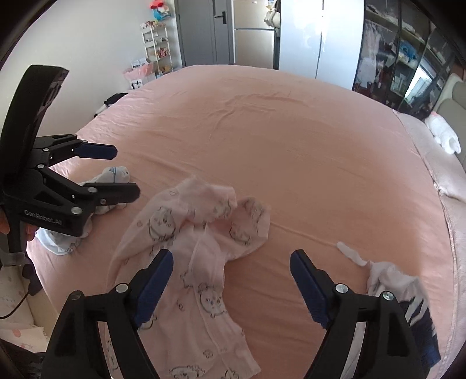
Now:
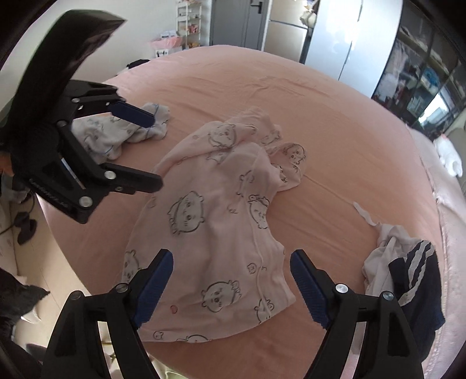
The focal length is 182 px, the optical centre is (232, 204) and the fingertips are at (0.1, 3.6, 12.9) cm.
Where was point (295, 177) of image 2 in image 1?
[259, 236]
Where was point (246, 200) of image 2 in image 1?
[195, 290]
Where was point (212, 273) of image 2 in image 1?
[171, 361]
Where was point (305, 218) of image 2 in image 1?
[276, 280]
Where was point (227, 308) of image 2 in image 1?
[196, 378]
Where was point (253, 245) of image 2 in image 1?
[206, 334]
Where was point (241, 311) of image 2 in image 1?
out of view
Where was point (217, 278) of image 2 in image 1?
[177, 364]
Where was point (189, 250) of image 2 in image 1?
[150, 342]
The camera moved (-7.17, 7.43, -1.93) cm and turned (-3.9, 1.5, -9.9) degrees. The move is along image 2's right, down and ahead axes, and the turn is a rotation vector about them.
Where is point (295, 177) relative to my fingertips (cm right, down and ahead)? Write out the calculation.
Match in image 1: (259, 236)
Lens distortion: small
Corrected for the turn = (259, 236) rotated by (3.9, -1.5, 9.9) degrees = (249, 227)
Shift in y = 227 - 177 = 50 px
Pixels from centre = 227 - 204 = 23 px
Depth = (focal length · move down - pixels from centre · move ahead) / shift = (182 · 7.43 - 23 · (-1.93)) / 50 = (1352.26 - (-44.39)) / 50 = 1396.65 / 50 = 27.9 cm
Right of the camera ≈ 10.1 cm
Down from the camera ≈ -4.2 cm
From the fingertips = (right, down, depth) - fingertips = (10.1, -4.2, 27.9) - (0.1, 3.6, 12.9) = (10.0, -7.8, 15.0) cm
Between the fingers? no
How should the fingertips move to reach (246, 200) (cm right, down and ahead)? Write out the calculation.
Match in image 1: (195, 290)
Lens distortion: too large to triangulate
Depth by eye ≈ 20.1 cm
Right of the camera = (x - centre x) · depth / focal length = (246 - 232) · 20.1 / 182 = 1.5 cm
Down from the camera = (y - centre y) · depth / focal length = (200 - 204) · 20.1 / 182 = -0.4 cm
From the fingertips = (right, down, depth) - fingertips = (1.5, -0.4, 20.1) - (0.1, 3.6, 12.9) = (1.4, -4.0, 7.2) cm
Between the fingers? no
